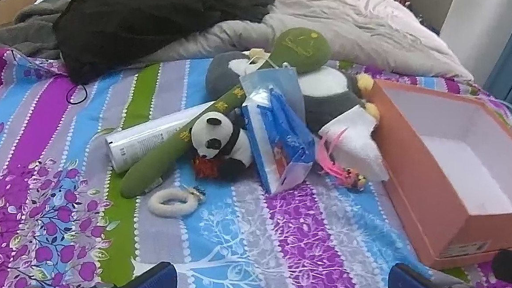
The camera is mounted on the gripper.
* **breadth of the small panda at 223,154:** 3 inches
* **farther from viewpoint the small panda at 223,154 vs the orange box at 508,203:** the orange box
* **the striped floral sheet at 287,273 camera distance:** 15 inches
